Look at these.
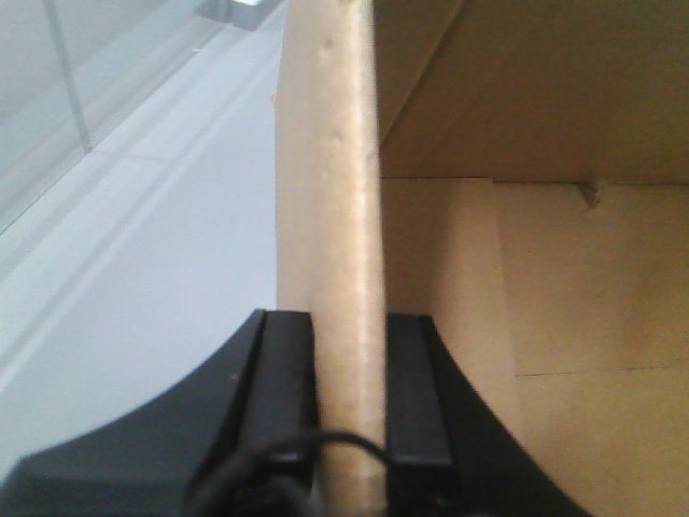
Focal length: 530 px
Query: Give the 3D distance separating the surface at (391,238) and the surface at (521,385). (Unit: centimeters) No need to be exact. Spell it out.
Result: Twelve centimetres.
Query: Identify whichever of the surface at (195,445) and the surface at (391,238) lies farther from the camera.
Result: The surface at (391,238).
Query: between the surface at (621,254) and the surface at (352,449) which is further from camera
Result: The surface at (621,254).
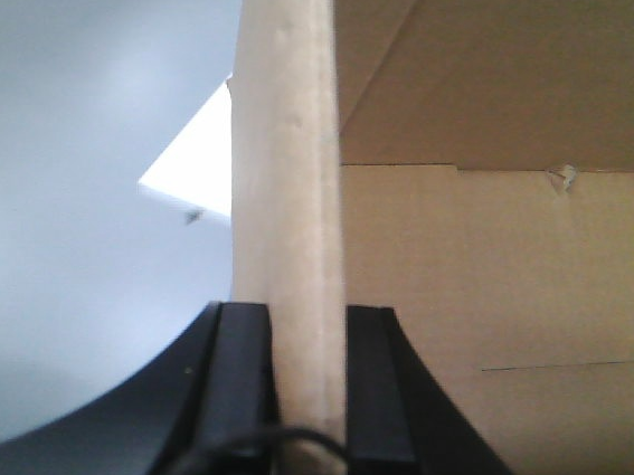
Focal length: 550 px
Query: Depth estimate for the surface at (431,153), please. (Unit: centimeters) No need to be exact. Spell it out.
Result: Thirty-five centimetres.
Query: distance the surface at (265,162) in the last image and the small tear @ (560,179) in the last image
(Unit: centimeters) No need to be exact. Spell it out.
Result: Thirty-three centimetres.
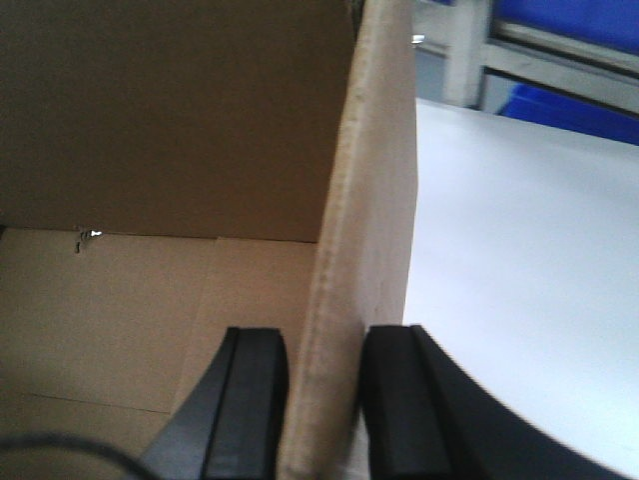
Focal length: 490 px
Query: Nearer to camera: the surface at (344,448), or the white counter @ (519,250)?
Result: The surface at (344,448).
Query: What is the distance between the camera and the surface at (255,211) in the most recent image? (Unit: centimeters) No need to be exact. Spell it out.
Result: Thirty-two centimetres.
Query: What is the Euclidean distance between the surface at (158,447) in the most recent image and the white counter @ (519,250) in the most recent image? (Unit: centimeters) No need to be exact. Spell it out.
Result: Fifty-four centimetres.
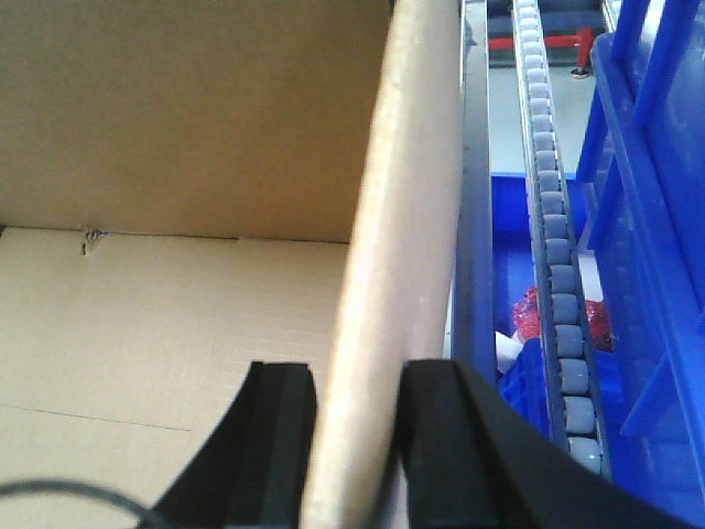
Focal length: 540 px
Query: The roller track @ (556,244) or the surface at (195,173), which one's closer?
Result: The surface at (195,173).
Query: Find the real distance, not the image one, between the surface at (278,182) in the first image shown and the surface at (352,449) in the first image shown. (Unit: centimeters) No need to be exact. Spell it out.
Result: Seventeen centimetres.
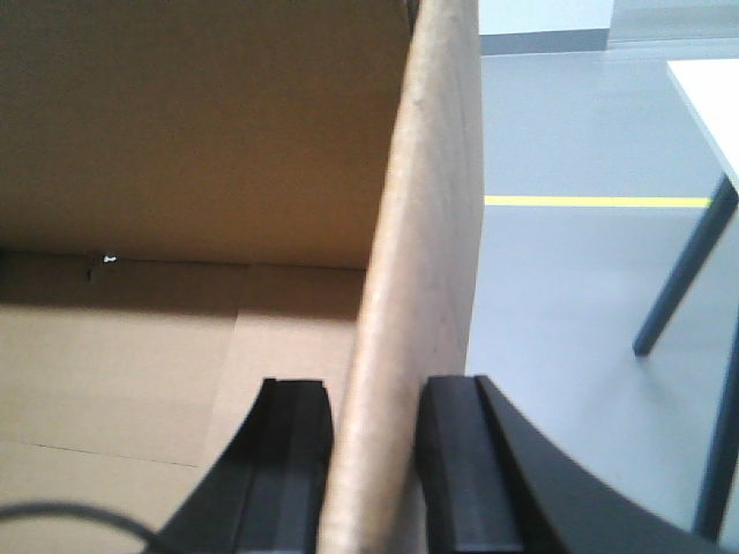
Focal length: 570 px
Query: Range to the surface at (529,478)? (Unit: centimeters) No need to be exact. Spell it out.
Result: Eight centimetres.
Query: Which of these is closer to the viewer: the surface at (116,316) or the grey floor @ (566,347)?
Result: The surface at (116,316).
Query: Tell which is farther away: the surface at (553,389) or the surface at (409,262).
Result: The surface at (553,389).
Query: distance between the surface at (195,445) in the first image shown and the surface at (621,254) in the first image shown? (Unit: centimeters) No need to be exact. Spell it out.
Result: Thirty-seven centimetres.
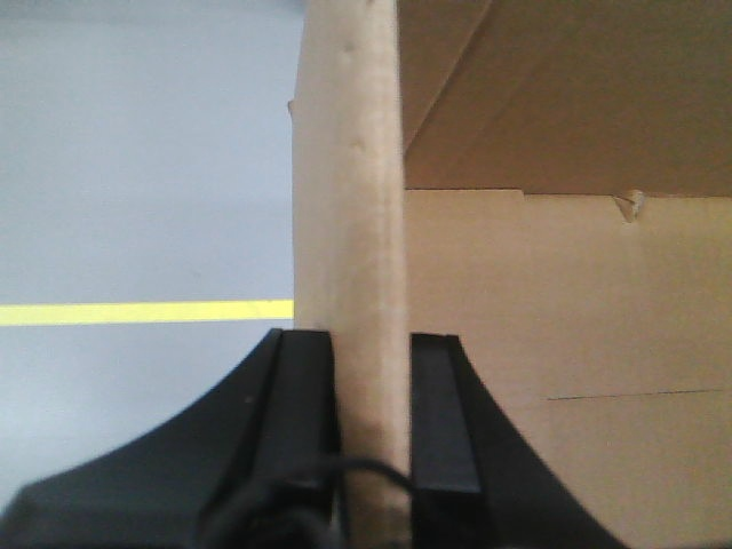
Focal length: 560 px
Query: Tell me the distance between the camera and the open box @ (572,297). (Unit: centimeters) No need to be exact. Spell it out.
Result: Thirty-six centimetres.
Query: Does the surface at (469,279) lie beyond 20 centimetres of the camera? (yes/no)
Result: Yes.
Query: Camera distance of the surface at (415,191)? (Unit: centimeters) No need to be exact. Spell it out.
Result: Thirty-six centimetres.
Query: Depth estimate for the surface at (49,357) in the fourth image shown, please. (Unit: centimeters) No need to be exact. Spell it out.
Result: Thirty-five centimetres.
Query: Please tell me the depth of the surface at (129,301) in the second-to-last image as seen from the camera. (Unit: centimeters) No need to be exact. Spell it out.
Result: Thirty-eight centimetres.
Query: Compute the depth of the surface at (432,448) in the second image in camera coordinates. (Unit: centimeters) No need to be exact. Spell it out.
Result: Eight centimetres.
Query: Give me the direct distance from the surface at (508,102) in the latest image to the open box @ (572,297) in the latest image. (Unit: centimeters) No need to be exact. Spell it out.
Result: Fifteen centimetres.
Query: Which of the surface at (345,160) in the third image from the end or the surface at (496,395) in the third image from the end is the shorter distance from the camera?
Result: The surface at (496,395) in the third image from the end.
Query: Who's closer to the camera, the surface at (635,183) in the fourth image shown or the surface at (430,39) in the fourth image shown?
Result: The surface at (430,39) in the fourth image shown.
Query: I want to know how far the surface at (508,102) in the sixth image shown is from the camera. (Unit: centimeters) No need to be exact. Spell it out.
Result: Twenty-seven centimetres.
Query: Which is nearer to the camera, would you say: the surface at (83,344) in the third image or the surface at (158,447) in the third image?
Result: The surface at (158,447) in the third image.
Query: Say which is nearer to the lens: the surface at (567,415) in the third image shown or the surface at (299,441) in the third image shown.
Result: The surface at (299,441) in the third image shown.
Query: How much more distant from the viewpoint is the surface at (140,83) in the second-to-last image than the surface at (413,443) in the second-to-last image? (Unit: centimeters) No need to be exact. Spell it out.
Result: Eleven centimetres.
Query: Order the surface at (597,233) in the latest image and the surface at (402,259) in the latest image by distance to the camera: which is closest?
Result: The surface at (402,259) in the latest image.
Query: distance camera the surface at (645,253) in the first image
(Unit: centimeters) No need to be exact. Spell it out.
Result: Thirty-seven centimetres.
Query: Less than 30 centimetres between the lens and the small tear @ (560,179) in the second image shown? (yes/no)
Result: No.
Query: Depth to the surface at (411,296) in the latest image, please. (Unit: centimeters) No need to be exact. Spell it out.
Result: Thirty-four centimetres.
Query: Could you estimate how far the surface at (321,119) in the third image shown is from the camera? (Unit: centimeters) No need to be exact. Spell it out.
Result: Twenty-four centimetres.
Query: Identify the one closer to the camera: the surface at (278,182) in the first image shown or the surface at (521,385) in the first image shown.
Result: The surface at (278,182) in the first image shown.
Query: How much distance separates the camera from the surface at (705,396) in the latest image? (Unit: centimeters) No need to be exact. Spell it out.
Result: Thirty-six centimetres.
